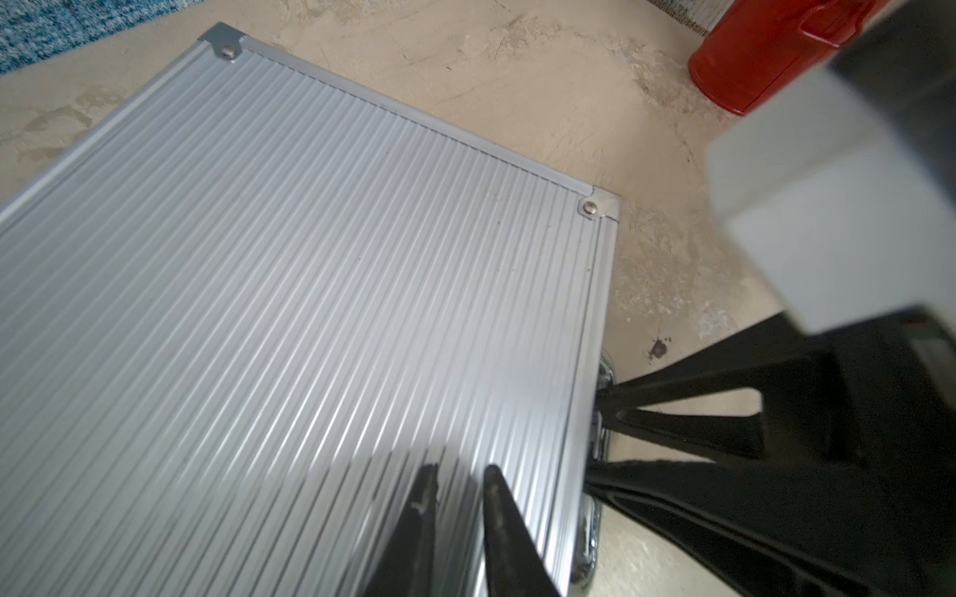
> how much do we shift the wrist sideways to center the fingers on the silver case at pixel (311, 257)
left by 5.7cm
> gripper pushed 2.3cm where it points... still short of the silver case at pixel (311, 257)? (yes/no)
yes
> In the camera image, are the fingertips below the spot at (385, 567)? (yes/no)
no
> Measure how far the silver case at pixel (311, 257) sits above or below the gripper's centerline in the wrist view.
up by 4.2cm
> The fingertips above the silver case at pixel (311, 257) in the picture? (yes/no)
no
